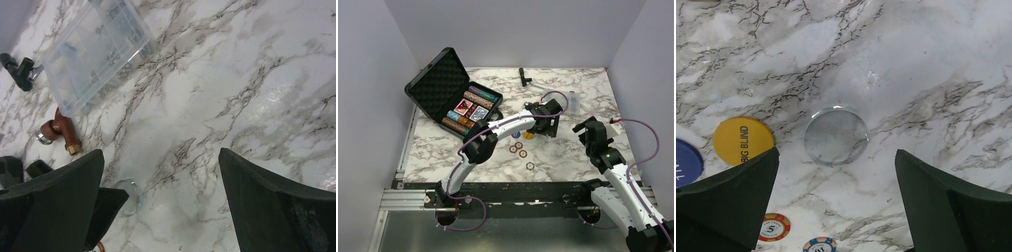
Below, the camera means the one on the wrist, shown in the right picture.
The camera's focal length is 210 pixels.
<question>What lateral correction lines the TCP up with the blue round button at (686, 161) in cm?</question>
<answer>12.5cm to the left</answer>
